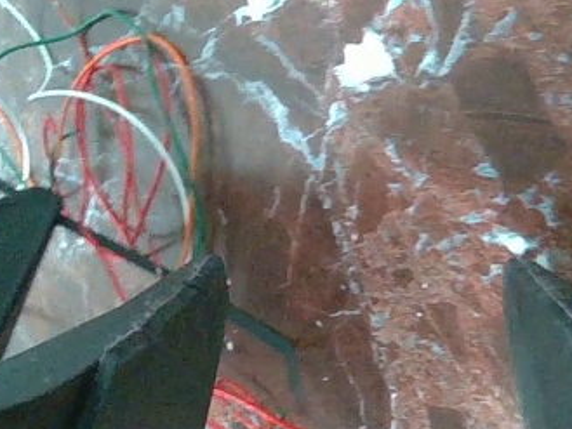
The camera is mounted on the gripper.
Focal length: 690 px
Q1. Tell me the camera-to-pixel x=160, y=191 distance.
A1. 27.5 cm or so.

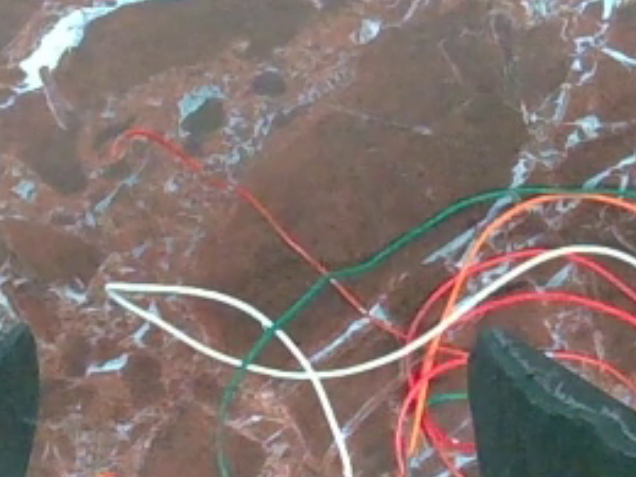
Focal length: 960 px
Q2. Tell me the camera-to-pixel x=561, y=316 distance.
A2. 32.3 cm or so.

